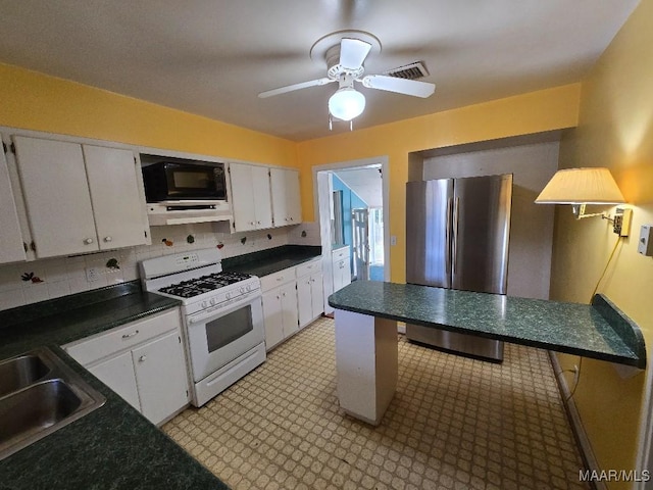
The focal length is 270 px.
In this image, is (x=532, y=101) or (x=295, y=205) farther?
(x=295, y=205)

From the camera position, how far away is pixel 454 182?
2.54 meters

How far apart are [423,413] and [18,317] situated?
2827 millimetres

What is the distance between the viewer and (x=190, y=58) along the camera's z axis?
1593mm

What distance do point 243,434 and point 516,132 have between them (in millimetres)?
3271

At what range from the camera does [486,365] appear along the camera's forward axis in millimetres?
2572

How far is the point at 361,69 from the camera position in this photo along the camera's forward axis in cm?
147

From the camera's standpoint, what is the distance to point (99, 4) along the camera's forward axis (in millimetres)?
1147

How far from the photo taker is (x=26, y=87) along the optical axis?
5.35ft

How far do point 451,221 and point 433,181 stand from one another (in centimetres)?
42

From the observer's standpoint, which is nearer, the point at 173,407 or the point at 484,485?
the point at 484,485

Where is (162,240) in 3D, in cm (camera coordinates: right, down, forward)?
(-150, -4, 248)

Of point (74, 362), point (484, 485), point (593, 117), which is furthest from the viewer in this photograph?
point (593, 117)

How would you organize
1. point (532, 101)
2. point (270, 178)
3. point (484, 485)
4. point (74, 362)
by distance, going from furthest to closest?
point (270, 178), point (532, 101), point (484, 485), point (74, 362)

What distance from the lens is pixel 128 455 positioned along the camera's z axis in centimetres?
76

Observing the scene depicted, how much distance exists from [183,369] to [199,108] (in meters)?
2.18

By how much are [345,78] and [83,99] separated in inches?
71.1

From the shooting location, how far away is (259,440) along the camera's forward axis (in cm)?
185

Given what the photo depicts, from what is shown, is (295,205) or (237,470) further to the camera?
(295,205)

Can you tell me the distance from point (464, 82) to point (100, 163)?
270 centimetres

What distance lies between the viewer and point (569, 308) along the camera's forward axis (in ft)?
5.16

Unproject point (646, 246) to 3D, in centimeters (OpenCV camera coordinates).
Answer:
(128, 1, 109)

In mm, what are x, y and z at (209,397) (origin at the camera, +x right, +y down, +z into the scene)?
(-958, 1251, 2219)
